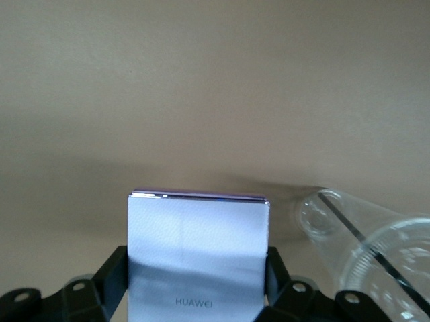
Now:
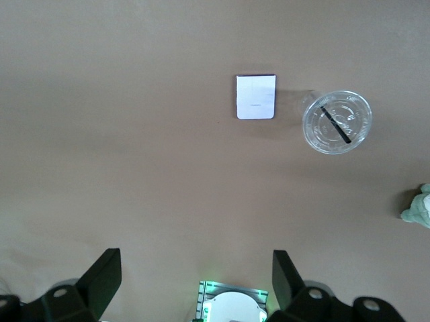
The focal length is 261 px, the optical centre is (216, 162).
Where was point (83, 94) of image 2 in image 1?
out of view
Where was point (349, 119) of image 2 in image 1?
out of view
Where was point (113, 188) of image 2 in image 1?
out of view
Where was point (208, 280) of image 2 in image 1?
out of view
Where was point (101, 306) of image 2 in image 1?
on the gripper
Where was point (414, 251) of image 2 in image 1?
out of view
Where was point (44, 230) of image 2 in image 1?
out of view
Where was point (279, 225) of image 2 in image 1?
out of view
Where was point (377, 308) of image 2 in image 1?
on the gripper
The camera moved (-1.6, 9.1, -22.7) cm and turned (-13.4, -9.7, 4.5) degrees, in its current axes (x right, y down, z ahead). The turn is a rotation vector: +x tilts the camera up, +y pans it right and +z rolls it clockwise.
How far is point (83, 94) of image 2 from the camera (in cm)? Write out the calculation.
In image 1: out of view, so can't triangulate
Estimated depth: about 56.0 cm
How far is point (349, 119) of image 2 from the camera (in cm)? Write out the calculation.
In image 1: out of view, so can't triangulate
Estimated depth: about 39.0 cm
